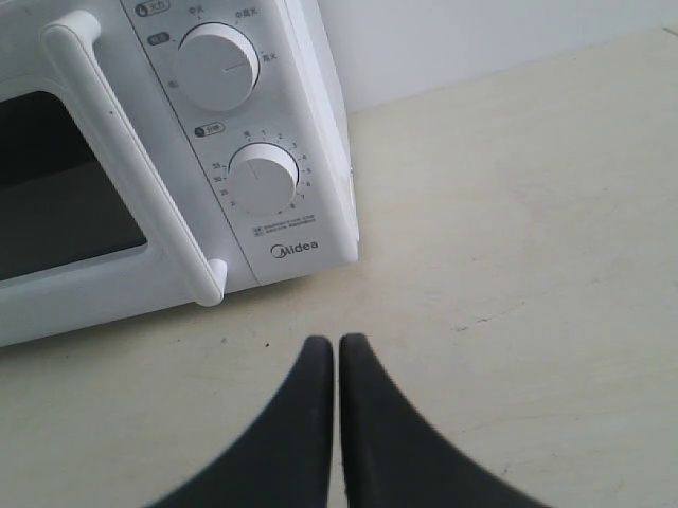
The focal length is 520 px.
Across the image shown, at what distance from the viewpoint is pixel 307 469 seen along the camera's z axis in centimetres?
6.7

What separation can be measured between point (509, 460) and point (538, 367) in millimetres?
61

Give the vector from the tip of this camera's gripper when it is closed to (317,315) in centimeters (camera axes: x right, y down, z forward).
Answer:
(-1.5, 3.1, 27.4)

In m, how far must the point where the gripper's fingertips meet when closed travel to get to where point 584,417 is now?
0.21

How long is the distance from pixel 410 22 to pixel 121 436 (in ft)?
1.71

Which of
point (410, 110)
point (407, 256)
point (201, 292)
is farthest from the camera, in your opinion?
point (410, 110)

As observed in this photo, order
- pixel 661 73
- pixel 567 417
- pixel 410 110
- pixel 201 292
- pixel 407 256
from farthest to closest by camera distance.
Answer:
pixel 410 110 > pixel 661 73 > pixel 407 256 > pixel 201 292 > pixel 567 417

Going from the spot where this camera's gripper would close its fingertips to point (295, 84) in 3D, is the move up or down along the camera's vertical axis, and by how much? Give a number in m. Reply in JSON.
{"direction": "up", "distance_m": 0.121}

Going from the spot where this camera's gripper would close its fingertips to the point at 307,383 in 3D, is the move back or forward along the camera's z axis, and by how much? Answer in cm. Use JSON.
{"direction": "back", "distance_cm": 2.8}

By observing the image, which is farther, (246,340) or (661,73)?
(661,73)

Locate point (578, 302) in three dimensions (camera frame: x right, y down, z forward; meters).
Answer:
(0.155, 0.045, 0.338)

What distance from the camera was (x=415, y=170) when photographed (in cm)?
52.6

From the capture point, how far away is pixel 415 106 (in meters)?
0.65

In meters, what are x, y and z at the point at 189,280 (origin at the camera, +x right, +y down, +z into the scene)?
(-0.103, 0.034, 0.365)

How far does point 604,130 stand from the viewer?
488 millimetres

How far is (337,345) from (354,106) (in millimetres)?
602

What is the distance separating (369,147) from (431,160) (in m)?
0.09

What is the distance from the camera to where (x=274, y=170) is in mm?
332

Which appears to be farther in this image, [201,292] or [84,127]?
[201,292]

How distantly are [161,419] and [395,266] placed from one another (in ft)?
0.66

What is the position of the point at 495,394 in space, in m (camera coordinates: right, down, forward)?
(0.090, 0.093, 0.301)

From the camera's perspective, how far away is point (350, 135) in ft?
2.08

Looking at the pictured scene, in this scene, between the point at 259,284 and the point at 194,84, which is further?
the point at 259,284

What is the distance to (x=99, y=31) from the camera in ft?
0.94

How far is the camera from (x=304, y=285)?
427mm

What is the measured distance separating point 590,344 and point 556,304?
0.04m

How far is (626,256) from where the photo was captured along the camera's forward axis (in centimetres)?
35.7
